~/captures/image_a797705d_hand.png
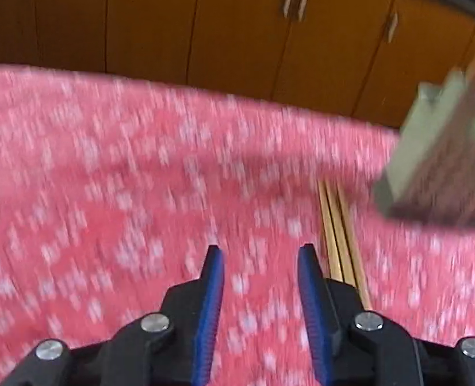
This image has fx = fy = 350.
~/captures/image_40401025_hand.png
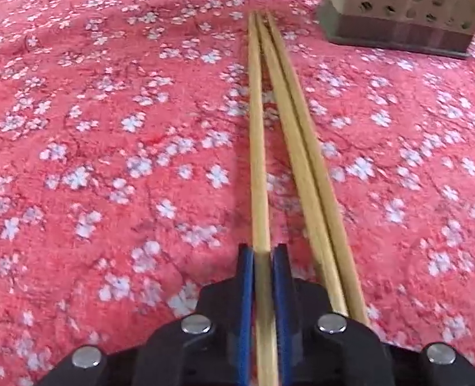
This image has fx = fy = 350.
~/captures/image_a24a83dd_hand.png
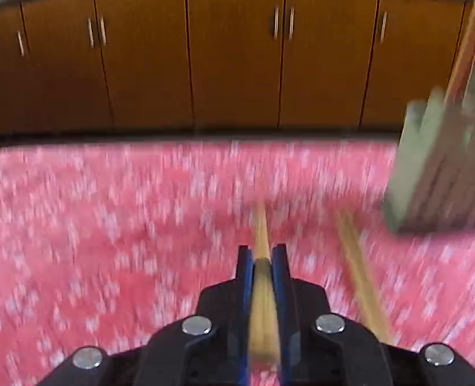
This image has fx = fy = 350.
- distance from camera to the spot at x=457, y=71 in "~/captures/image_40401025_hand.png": 21.7 centimetres
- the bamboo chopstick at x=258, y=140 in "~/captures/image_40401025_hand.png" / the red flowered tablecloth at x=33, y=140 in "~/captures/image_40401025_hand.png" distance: 11.5 centimetres
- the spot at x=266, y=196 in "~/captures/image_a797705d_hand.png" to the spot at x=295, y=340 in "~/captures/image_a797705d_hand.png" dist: 12.3 centimetres
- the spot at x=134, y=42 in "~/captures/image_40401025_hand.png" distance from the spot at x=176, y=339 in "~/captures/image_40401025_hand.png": 19.9 centimetres
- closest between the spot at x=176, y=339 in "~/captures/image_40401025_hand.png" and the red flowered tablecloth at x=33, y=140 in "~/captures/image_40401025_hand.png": the spot at x=176, y=339 in "~/captures/image_40401025_hand.png"
